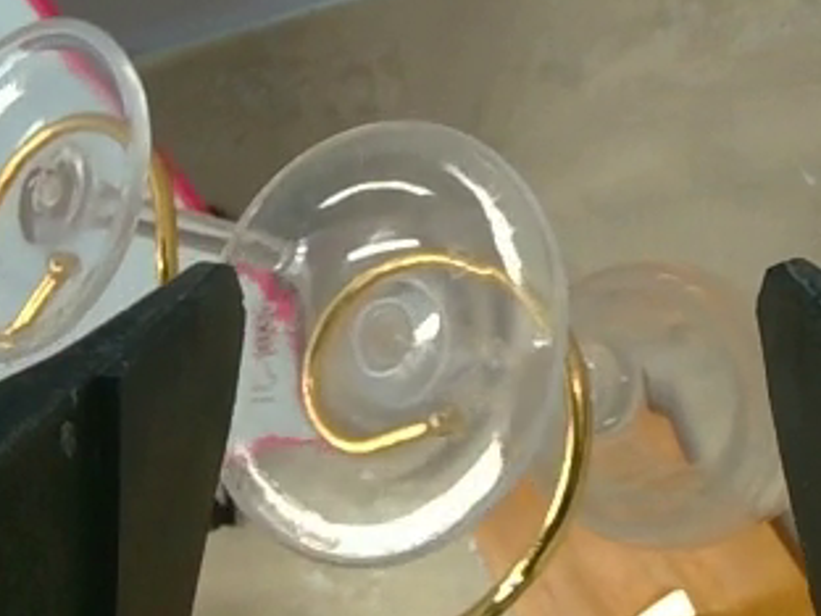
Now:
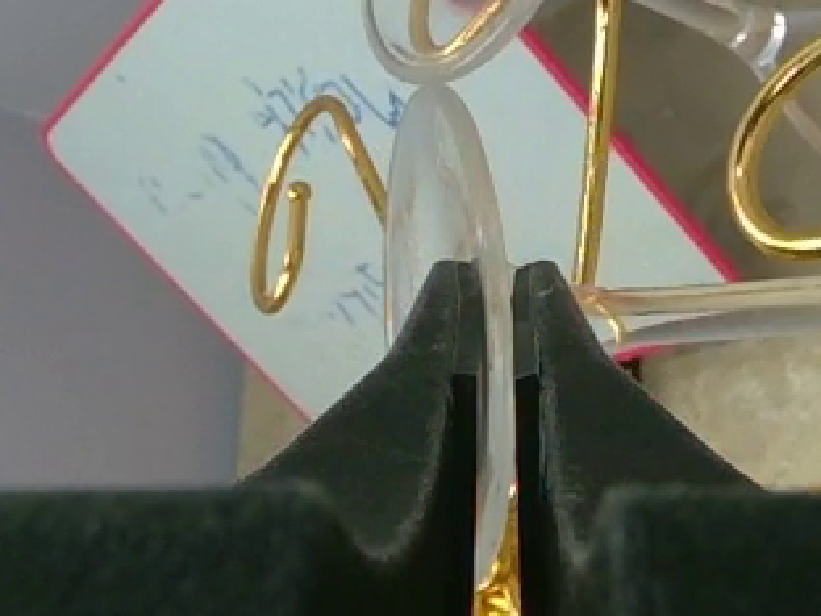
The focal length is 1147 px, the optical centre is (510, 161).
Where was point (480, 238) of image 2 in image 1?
moved
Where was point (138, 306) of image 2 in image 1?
out of view
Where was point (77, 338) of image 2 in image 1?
out of view
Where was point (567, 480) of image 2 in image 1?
on the gripper
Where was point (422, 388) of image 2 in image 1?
on the gripper
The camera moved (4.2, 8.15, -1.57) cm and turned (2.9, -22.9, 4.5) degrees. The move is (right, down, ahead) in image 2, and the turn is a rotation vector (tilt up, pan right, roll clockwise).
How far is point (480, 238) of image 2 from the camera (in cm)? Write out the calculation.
Same point in image 1: it moved, so can't triangulate
Estimated depth ≈ 14.7 cm
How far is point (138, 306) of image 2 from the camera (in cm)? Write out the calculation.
Same point in image 1: out of view, so can't triangulate
Estimated depth ≈ 101.5 cm
